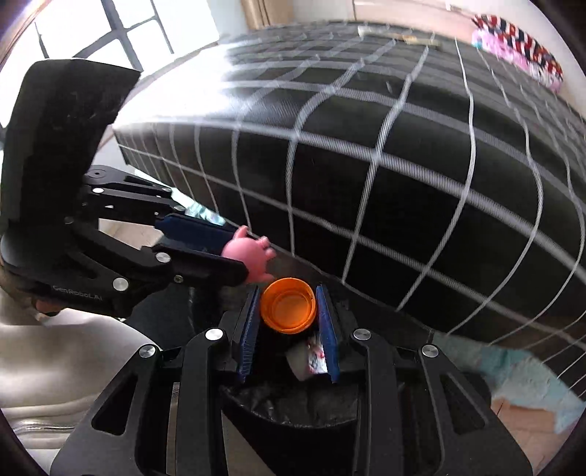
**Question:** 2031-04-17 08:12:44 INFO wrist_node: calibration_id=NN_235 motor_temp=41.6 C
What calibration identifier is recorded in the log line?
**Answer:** The recorded calibration identifier is NN_235.

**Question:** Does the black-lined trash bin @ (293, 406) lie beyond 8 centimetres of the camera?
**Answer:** yes

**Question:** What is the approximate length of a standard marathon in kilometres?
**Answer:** A standard marathon is approximately 42.2 kilometres long.

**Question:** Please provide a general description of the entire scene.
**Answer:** A black gripper is positioned above a dark, open receptacle, with a round orange object between its fingers. A small pink toy-like figure is visible nearby, and a black cloth with a white grid pattern hangs over the surface behind. Bright windows can be seen in the upper left.

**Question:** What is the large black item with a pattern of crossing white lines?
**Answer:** A cloth covering

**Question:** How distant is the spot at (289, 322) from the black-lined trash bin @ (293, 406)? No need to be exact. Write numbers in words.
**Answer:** thirteen centimetres

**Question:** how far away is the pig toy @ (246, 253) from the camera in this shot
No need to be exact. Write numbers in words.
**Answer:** thirteen centimetres

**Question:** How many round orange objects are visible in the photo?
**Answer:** There is one round orange object visible.

